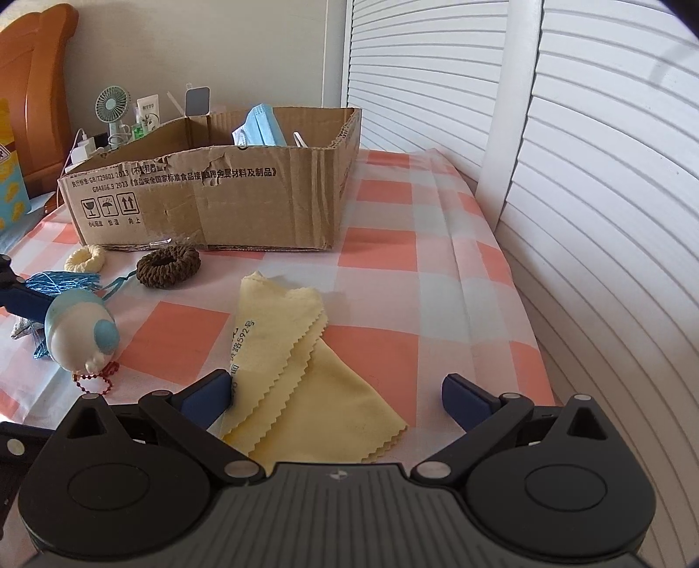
Work out how far the small fan at (113, 109) is from the camera's viewpoint. Use cm. No need to be exact.
59cm
How much farther off is the surface at (375, 130) than the folded yellow cloth at (301, 363)? Use cm. No need to be exact.
57cm
How far off is the surface at (442, 196) from whoever took this picture? Use cm. No need to be exact.
33cm
Give the depth of the surface at (120, 107) relative to the camera. Use cm. No need to be exact.
60cm
which is nearer, the surface at (88, 278) or the surface at (222, 387)
the surface at (222, 387)
i need the depth for the surface at (342, 233)
Use cm. No need to be exact.
26cm
